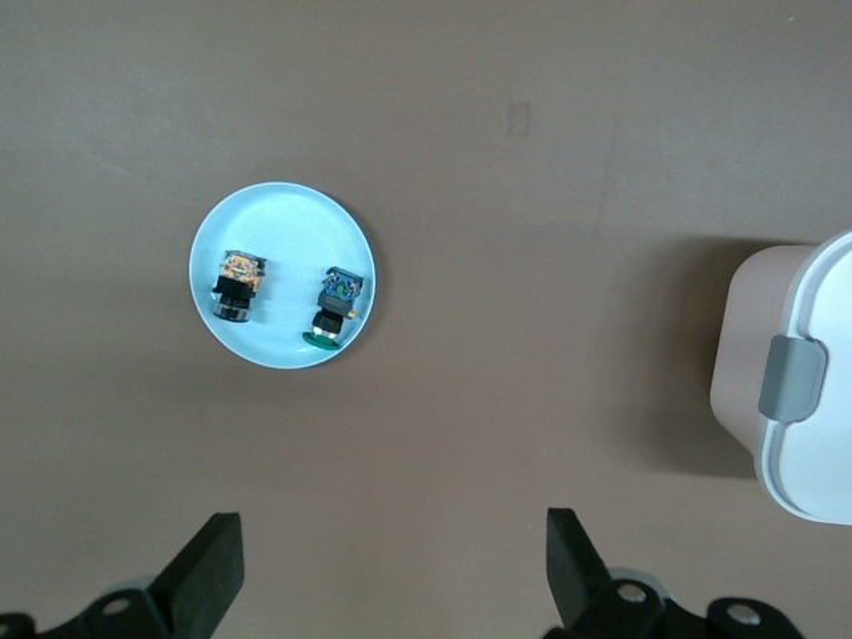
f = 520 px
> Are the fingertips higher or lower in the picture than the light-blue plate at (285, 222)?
lower
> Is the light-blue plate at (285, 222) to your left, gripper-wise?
yes
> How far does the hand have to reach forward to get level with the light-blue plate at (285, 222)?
36.1 cm
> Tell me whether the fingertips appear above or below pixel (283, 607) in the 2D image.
above
